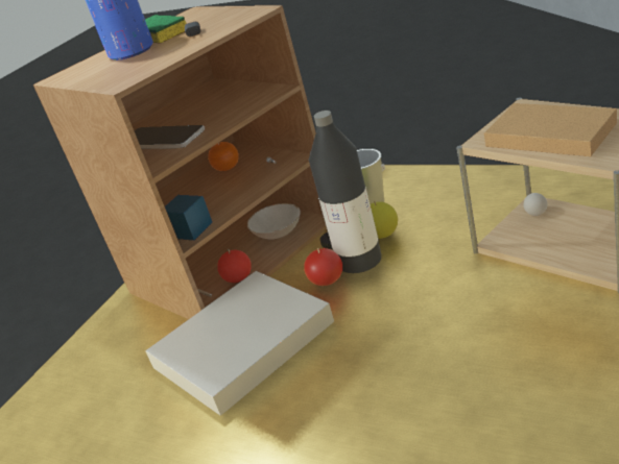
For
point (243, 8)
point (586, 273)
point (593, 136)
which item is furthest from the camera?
point (243, 8)

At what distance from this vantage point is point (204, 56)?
1544mm

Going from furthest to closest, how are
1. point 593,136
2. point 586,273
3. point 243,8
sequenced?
point 243,8
point 586,273
point 593,136

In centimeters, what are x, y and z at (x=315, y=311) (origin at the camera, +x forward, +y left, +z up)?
(124.7, -1.1, -13.5)

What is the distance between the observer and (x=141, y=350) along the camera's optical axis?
1344 mm

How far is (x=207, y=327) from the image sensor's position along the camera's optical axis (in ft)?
4.207

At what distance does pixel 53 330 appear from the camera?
2.687 m

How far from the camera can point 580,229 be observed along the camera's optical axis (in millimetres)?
1305

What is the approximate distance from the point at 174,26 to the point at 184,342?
569 millimetres

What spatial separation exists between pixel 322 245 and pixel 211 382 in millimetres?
430

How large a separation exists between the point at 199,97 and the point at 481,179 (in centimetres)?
61.8

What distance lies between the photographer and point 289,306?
1.277 meters

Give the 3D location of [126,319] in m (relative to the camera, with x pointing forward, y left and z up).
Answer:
(1.443, 0.360, -0.173)

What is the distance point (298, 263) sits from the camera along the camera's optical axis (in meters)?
1.463

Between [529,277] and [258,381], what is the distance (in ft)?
1.609

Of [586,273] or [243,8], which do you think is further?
[243,8]

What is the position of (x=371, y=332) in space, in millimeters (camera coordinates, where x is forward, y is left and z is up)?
(1231, -103, -168)

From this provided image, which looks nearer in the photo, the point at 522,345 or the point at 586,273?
the point at 522,345

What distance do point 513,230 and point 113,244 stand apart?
768 millimetres

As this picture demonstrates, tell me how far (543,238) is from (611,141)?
9.47 inches

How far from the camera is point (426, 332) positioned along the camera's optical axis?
47.13 inches

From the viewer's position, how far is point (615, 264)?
1203mm
